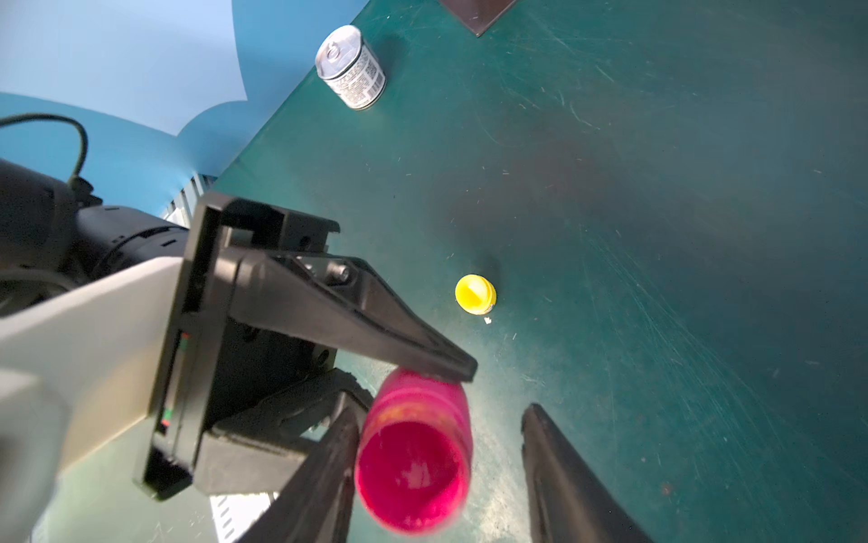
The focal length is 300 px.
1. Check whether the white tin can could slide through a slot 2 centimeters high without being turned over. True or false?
false
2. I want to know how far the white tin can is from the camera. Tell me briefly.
Roughly 39.9 centimeters.
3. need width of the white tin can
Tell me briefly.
Maybe 7.1 centimeters.
